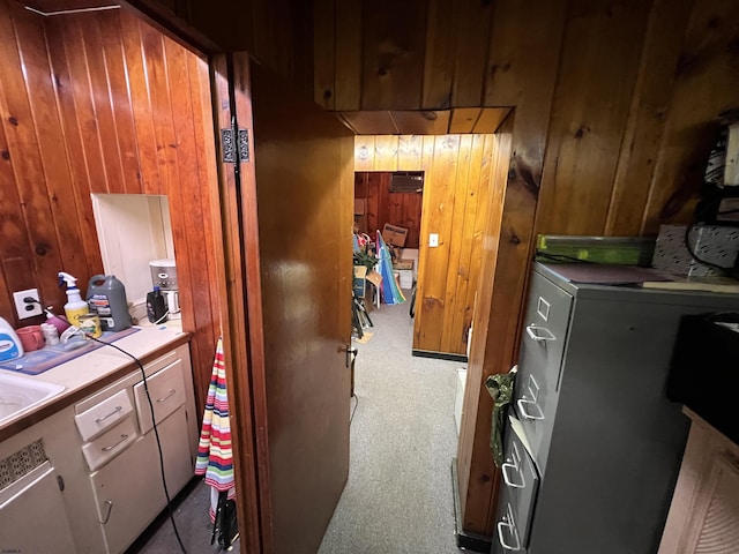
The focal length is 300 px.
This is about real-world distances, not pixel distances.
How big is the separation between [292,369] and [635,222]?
4.34 feet

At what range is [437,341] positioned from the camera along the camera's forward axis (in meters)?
3.31

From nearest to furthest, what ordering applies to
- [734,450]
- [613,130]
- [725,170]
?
[734,450] → [725,170] → [613,130]

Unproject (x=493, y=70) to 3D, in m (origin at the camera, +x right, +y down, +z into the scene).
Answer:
(0.43, -0.71, 1.04)

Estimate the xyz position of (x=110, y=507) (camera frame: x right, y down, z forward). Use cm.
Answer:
(-108, 96, 126)

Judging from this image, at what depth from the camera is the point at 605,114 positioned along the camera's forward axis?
1023mm

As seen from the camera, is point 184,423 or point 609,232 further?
point 184,423

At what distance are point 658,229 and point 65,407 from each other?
221cm

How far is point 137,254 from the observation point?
1.84 m

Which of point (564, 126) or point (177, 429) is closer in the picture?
point (564, 126)

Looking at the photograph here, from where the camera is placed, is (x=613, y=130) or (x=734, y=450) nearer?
(x=734, y=450)

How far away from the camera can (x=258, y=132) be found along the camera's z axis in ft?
2.46

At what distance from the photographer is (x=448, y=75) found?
1.07 meters

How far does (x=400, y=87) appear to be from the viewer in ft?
3.66

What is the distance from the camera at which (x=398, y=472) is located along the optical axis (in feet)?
6.28

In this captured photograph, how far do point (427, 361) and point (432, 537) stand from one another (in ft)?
5.95

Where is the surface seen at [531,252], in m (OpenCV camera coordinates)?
(0.63, -0.10, 1.16)

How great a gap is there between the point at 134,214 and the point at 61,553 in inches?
61.9

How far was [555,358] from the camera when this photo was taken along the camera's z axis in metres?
0.88

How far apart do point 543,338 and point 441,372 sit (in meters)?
2.27

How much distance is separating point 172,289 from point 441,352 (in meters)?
2.61

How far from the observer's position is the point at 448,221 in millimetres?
2994

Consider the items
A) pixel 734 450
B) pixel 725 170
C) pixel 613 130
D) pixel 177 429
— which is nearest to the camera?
pixel 734 450
